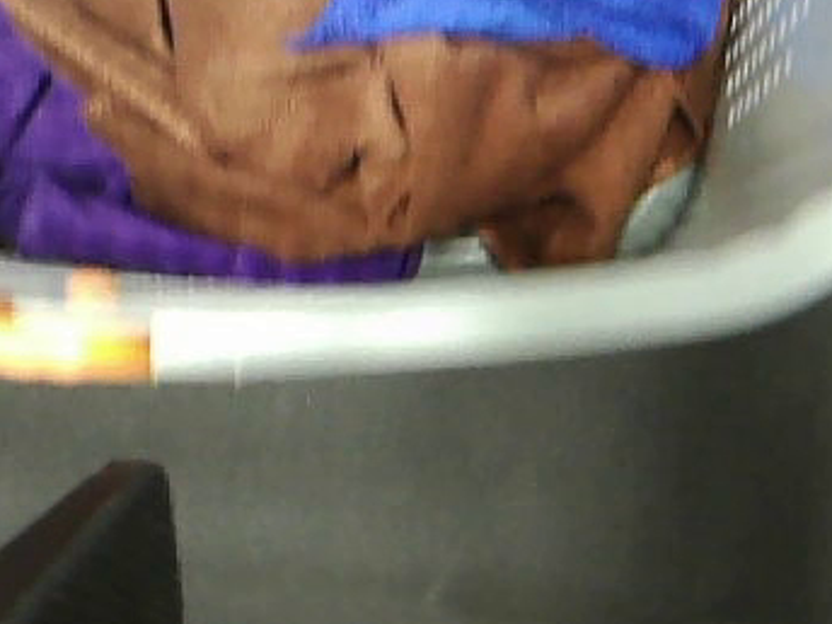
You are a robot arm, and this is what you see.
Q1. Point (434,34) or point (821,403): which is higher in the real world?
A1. point (434,34)

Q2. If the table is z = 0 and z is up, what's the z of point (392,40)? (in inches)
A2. 3.1 in

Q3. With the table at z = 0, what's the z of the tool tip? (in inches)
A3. 9.6 in

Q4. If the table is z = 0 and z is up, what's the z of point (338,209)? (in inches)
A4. 2.2 in

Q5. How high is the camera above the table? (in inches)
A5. 14.4 in

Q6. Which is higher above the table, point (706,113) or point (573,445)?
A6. point (706,113)

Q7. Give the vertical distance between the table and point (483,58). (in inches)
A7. 2.8 in

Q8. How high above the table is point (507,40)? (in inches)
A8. 2.4 in

